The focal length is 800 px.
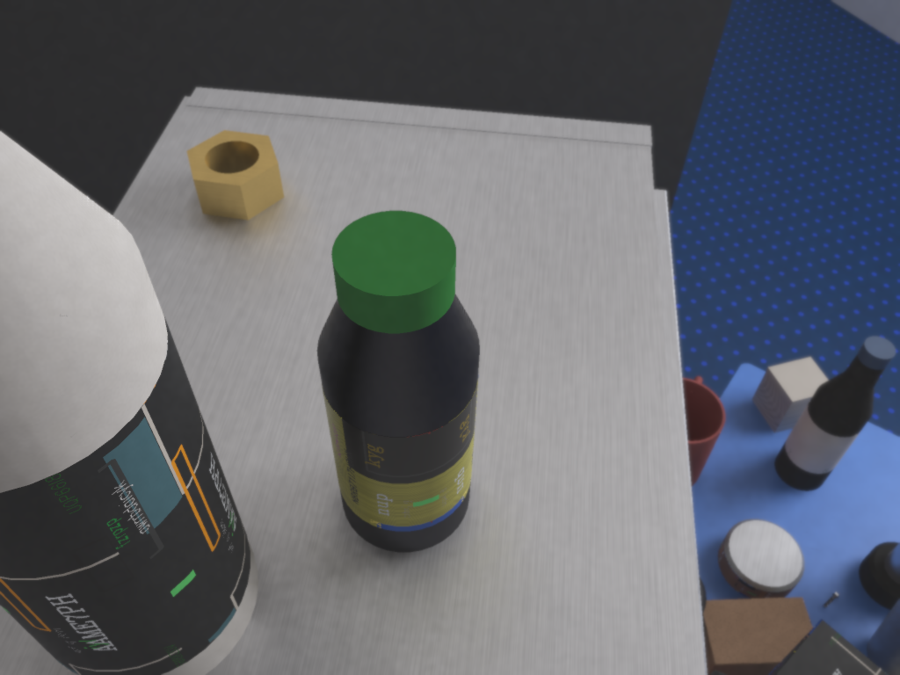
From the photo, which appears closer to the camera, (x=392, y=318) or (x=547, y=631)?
(x=392, y=318)

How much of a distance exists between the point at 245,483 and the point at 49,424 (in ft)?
0.477

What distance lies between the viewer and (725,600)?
783mm

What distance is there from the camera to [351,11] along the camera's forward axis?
81.3 cm

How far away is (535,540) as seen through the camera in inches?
10.60

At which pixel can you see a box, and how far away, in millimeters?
(752, 633), 762 millimeters

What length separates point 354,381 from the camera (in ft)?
0.669

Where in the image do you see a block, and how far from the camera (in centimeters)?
[787,392], 96.7 centimeters

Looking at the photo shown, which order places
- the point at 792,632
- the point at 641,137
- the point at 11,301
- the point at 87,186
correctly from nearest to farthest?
the point at 11,301
the point at 641,137
the point at 792,632
the point at 87,186

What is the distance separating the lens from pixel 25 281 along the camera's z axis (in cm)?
13.1

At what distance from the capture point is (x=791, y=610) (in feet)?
2.551

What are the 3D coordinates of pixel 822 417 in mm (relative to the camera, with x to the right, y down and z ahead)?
(402, 86, 865)

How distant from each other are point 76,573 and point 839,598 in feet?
2.919

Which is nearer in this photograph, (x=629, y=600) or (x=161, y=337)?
(x=161, y=337)

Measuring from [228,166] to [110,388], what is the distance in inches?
10.24

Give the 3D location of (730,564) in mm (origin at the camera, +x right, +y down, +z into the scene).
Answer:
(301, 244, 859)

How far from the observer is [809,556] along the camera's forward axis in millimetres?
900

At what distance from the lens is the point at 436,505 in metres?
0.247

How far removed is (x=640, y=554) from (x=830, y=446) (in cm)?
71.3
